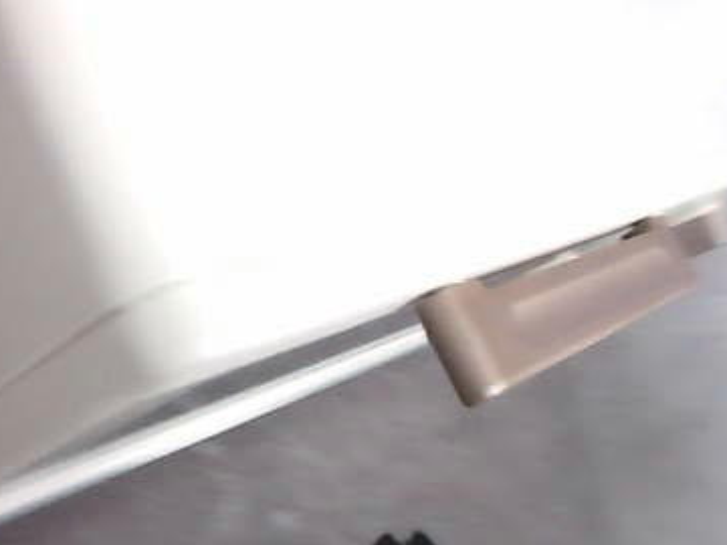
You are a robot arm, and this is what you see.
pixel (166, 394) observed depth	15cm.
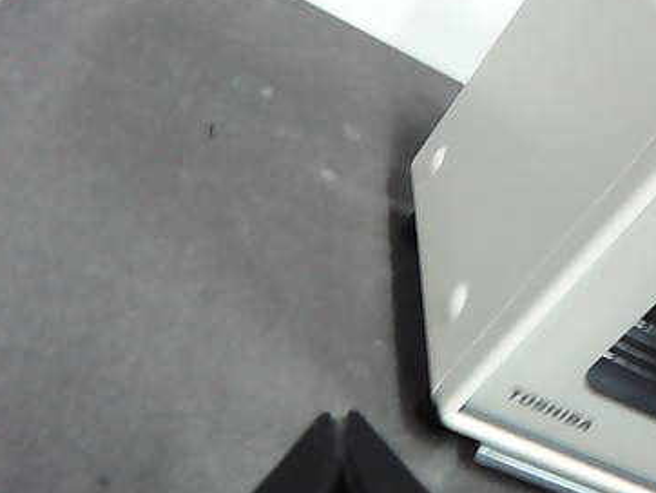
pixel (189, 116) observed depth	48cm.
